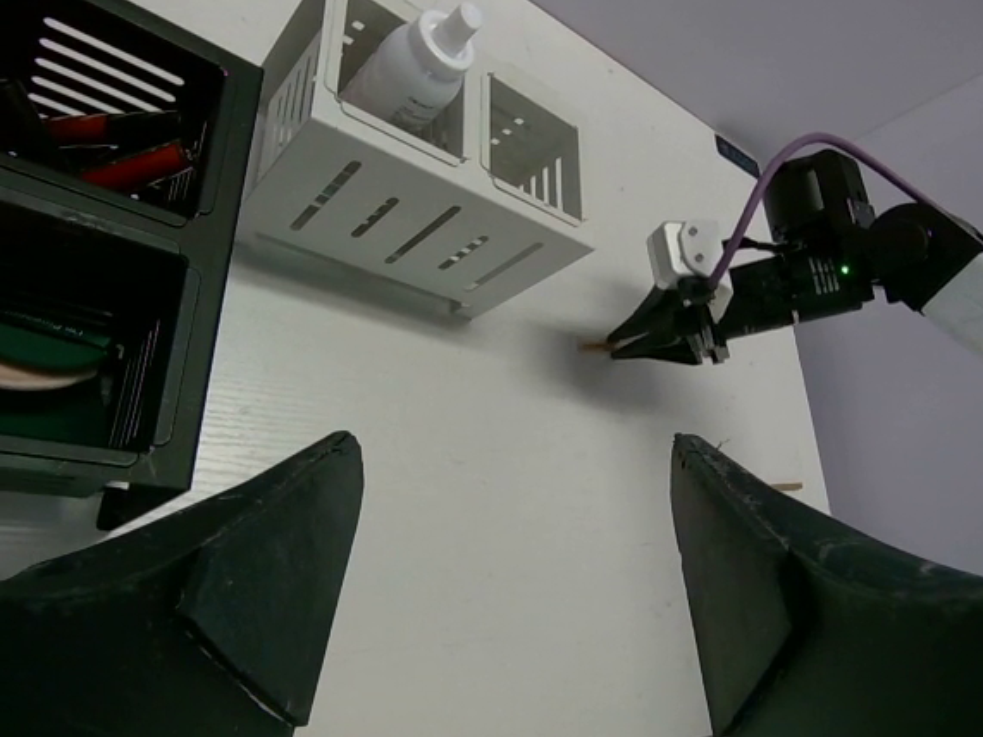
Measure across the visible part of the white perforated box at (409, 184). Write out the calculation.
True size ≈ 15.2 cm
Edge pixels: (359, 267), (488, 56)
Apparent size = √((488 - 359)² + (267 - 56)²) = 247 px
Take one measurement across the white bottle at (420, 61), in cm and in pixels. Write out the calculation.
True size ≈ 4.2 cm
Edge pixels: (390, 36), (457, 92)
Apparent size = √((457 - 390)² + (92 - 36)²) = 87 px
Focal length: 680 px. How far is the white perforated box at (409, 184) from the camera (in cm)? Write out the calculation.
Distance from the camera = focal length · true size / apparent size = 680 · 15.2 / 247 = 41.8 cm
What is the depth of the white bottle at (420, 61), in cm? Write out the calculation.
Distance from the camera = focal length · true size / apparent size = 680 · 4.2 / 87 = 32.8 cm
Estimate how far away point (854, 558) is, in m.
0.078
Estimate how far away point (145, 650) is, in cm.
6.9
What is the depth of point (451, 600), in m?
0.436
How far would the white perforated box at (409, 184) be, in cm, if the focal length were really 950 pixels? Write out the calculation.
Distance from the camera = focal length · true size / apparent size = 950 · 15.2 / 247 = 58.5 cm
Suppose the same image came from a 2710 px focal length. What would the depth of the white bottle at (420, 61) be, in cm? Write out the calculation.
Distance from the camera = focal length · true size / apparent size = 2710 · 4.2 / 87 = 130.8 cm
